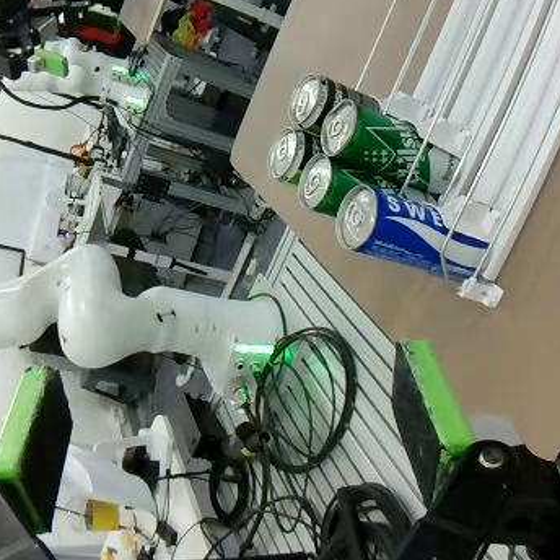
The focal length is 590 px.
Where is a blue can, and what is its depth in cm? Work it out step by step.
Position in the image: (381, 225)
Opposite edges: (403, 262), (420, 202)
Size in the image = sqrt((420 - 403)^2 + (262 - 202)^2) = 62 px
Physical size ≈ 4.9 cm
Depth = focal length * physical size / size in the image = 590 * 4.9 / 62 = 46.6 cm
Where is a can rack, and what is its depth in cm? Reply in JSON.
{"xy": [494, 100], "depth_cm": 52.8}
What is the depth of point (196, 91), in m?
3.088
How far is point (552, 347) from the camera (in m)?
0.416
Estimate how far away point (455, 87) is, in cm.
58.2
